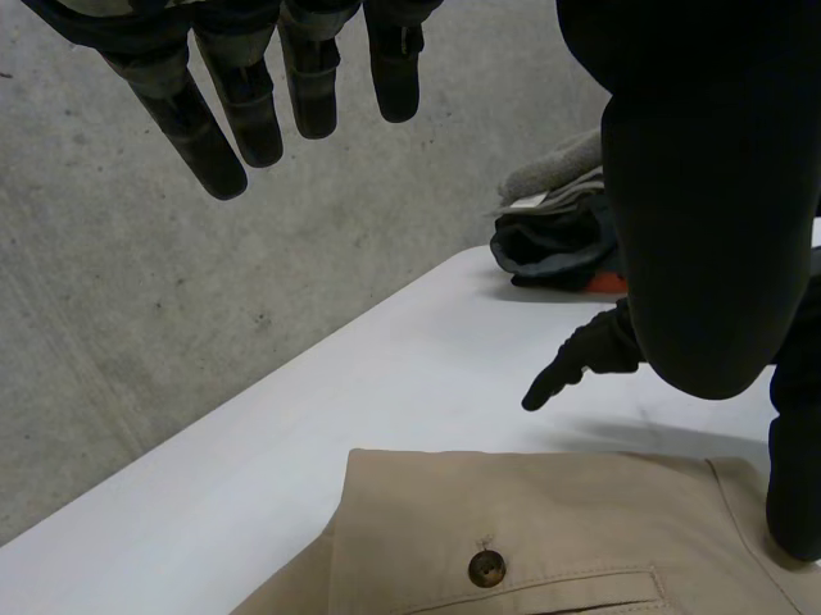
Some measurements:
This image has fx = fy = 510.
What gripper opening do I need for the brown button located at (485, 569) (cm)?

1.9

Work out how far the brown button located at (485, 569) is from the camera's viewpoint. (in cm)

25.7

